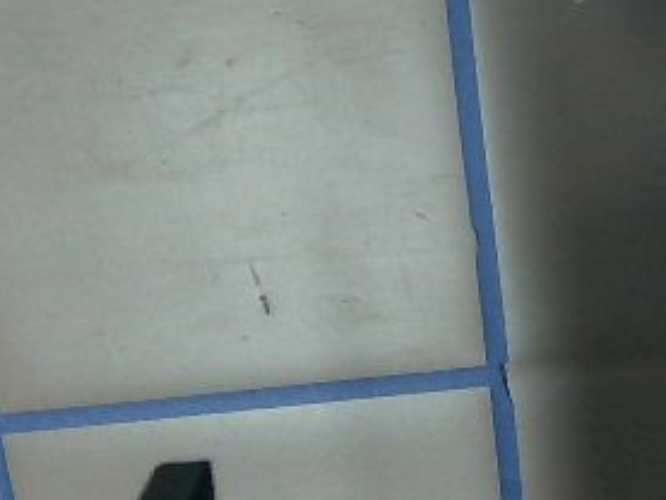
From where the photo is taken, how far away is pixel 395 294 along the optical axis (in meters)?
0.498

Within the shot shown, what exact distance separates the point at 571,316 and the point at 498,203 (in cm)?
6.0

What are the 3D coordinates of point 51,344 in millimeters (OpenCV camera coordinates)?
(-127, 42, 529)

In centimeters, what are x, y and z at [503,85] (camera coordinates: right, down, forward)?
(7.2, -7.0, 46.5)

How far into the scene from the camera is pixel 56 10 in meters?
0.483

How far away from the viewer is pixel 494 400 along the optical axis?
506 millimetres

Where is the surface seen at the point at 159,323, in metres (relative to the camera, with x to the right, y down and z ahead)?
(-0.077, 0.032, 0.518)

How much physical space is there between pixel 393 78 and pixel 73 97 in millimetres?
140

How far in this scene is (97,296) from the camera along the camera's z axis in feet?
1.702

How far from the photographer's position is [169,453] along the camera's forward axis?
1.759ft

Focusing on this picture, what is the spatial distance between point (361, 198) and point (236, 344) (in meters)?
0.090

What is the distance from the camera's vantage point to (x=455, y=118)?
0.472 metres

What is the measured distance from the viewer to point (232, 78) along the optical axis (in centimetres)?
48.1

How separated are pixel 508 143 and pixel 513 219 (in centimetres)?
3.4

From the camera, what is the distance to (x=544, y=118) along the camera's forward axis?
46.6 centimetres

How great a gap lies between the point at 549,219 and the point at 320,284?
0.346ft

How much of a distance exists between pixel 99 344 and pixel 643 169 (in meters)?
0.256

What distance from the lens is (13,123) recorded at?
1.643 ft
